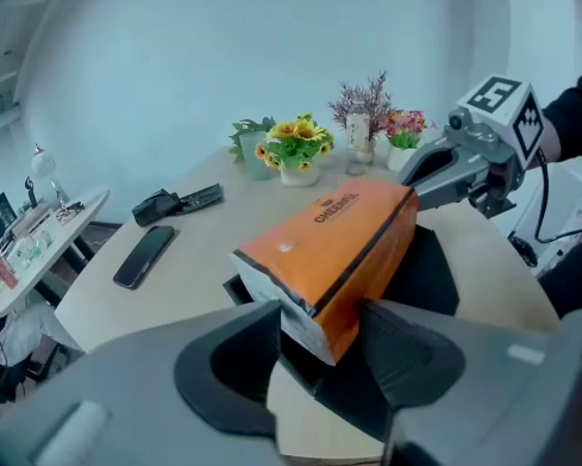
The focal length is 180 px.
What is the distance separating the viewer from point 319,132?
39.9 cm

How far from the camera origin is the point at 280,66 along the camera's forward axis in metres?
0.668

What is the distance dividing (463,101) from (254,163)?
19.47 inches

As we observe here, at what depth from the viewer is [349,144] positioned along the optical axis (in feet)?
1.447

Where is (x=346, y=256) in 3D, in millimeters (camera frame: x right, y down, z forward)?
(28, 13, 89)

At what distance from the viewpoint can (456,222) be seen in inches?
11.58

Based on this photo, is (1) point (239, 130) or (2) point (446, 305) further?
(1) point (239, 130)

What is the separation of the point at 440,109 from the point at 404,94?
0.730 ft

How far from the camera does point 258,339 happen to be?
0.246 feet

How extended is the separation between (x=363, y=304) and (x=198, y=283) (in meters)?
0.290

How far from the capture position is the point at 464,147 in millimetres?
125

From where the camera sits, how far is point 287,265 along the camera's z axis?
0.093 meters

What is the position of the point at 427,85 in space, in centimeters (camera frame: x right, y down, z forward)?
(64.0, -71.8, 54.2)

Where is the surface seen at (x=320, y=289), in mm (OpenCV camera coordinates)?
(13, 26, 82)

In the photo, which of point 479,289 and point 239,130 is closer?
point 479,289

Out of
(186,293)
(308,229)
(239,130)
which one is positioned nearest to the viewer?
(308,229)

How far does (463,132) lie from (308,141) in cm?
31.9

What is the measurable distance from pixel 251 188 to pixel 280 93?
2.061 ft

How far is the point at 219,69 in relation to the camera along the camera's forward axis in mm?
717

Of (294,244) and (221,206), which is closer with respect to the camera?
(294,244)

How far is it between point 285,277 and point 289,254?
0.51 inches

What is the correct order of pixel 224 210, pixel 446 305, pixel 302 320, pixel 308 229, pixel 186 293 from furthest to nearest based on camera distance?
pixel 224 210 > pixel 186 293 > pixel 446 305 > pixel 308 229 > pixel 302 320

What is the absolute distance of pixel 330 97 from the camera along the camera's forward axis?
0.723 m
